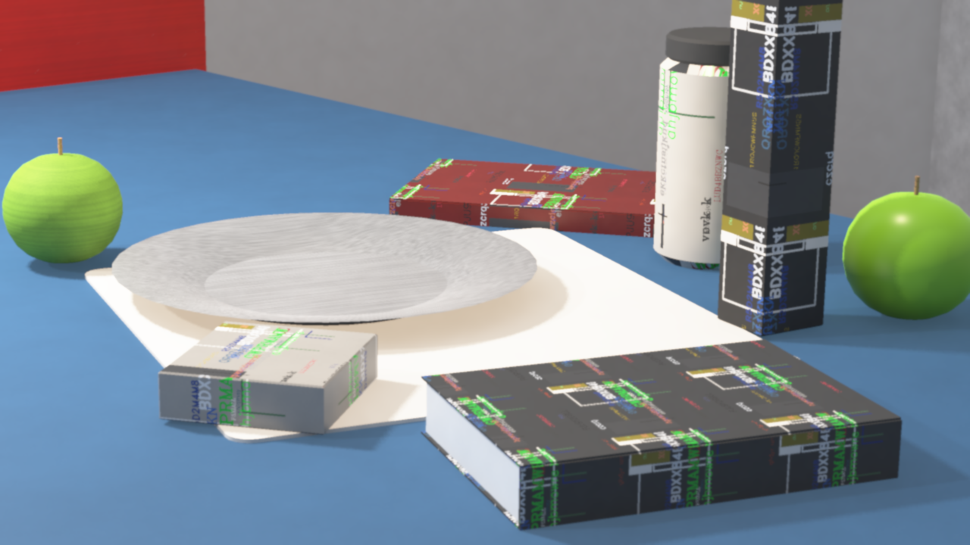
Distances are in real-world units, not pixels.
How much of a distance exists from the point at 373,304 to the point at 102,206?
0.185m

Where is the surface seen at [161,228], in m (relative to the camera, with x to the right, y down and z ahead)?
(-0.209, -0.029, 1.251)

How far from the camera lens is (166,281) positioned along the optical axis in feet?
3.543

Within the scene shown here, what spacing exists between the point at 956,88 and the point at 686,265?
12.127 ft

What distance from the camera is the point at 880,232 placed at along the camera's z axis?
104.1 cm

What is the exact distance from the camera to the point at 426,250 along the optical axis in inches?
45.83

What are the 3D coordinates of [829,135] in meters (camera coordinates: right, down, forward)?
(0.182, -0.073, 1.020)

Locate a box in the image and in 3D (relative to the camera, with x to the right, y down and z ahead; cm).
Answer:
[269, 378], at (-9.8, 4.8, 87.7)

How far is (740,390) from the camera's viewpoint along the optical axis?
2.829 ft

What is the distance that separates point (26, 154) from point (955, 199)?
11.792ft

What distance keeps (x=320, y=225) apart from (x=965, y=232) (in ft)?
1.296

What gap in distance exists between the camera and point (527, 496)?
30.38 inches

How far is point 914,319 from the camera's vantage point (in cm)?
106.1

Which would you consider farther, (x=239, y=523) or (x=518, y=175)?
(x=518, y=175)

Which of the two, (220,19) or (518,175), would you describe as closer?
(518,175)

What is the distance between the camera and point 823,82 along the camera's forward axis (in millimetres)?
1009

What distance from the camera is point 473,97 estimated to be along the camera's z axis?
4.314 meters

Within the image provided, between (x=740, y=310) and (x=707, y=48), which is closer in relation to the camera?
(x=740, y=310)
